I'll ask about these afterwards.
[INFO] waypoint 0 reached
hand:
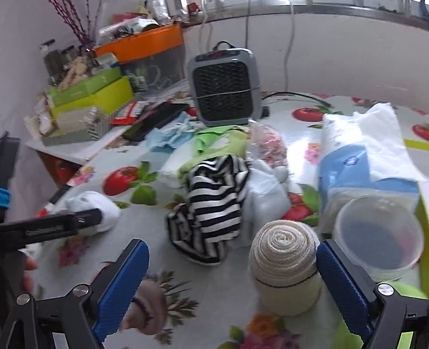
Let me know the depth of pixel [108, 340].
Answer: approximately 14.5 centimeters
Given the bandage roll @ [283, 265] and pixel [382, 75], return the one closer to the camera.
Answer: the bandage roll @ [283, 265]
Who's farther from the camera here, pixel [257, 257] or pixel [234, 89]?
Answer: pixel [234, 89]
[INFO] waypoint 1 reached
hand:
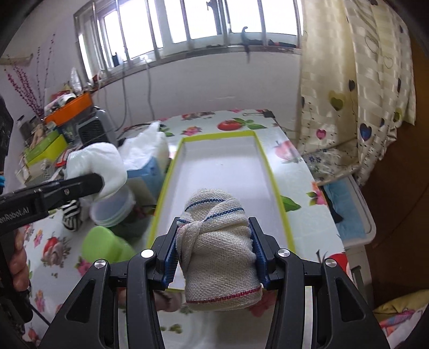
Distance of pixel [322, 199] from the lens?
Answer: approximately 19.8 centimeters
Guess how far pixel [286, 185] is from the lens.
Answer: approximately 24.0 centimeters
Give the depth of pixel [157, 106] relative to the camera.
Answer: approximately 63.2 centimeters
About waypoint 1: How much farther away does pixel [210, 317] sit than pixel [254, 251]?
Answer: approximately 3.9 centimeters
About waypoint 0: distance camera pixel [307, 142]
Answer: approximately 31.7 centimeters
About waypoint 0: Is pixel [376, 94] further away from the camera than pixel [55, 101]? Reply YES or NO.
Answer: NO
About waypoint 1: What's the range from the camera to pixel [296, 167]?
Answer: approximately 26.0 centimeters
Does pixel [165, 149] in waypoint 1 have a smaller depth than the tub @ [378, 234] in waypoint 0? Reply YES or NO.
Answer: NO
